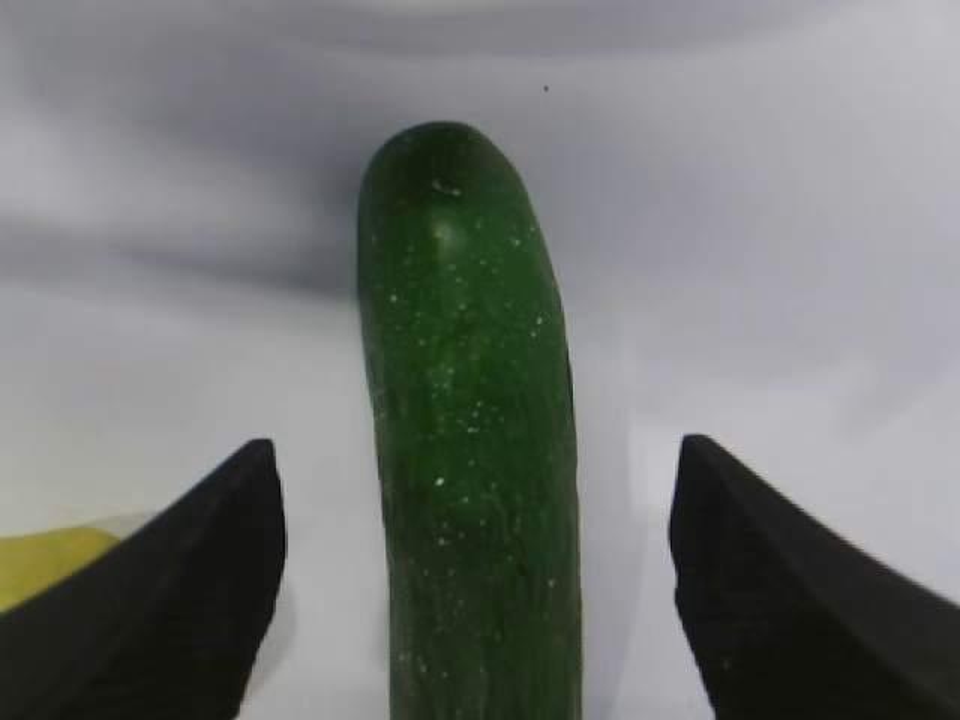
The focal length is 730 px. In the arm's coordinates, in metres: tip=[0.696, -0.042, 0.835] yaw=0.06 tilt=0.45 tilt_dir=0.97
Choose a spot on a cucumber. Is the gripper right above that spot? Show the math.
Cucumber: pixel (461, 314)
Where the gripper would land: (460, 472)
Offset right in the image: about 0.003 m
Offset up in the image: about 0.027 m
Image right, in the arm's axes = (cos(yaw), sin(yaw)) = (cos(0.06), sin(0.06)) = (0.998, 0.060)
Image up, in the arm's axes = (-sin(yaw), cos(yaw)) = (-0.060, 0.998)
Move = offset right * image right + offset up * image up = 0.003 * (0.998, 0.060) + 0.027 * (-0.060, 0.998) = (0.001, 0.027) m
New position = tip + move = (0.696, -0.042) + (0.001, 0.027) = (0.697, -0.015) m
Distance to move = sqrt(0.001^2 + 0.027^2) = 0.027 m
Lined up (within 0.02 m)? 0.027 >= 0.02, so no
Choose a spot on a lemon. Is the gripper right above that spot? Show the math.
Lemon: pixel (41, 558)
Where the gripper would land: (460, 472)
Offset right in the image: about -0.069 m
Offset up in the image: about -0.013 m
Image right, in the arm's axes = (cos(yaw), sin(yaw)) = (cos(0.06), sin(0.06)) = (0.998, 0.060)
Image up, in the arm's axes = (-sin(yaw), cos(yaw)) = (-0.060, 0.998)
Move = offset right * image right + offset up * image up = -0.069 * (0.998, 0.060) + (-0.013) * (-0.060, 0.998) = (-0.068, -0.017) m
New position = tip + move = (0.696, -0.042) + (-0.068, -0.017) = (0.628, -0.059) m
Distance to move = sqrt((-0.068)^2 + (-0.017)^2) = 0.070 m
Lined up (within 0.02 m)? 0.070 >= 0.02, so no
